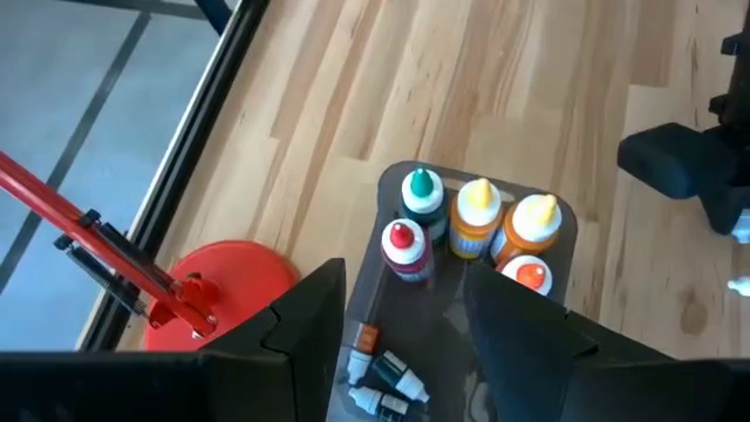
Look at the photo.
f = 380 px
Query: How wide should I open the fingers to get around the white cap seen at (407,256) (cm)? No need to be exact. Just the number.
Result: 3
Query: Give me the range from the camera to the white cap seen at (407,256). Measure in cm. No need to be exact. Just the number.
Result: 24
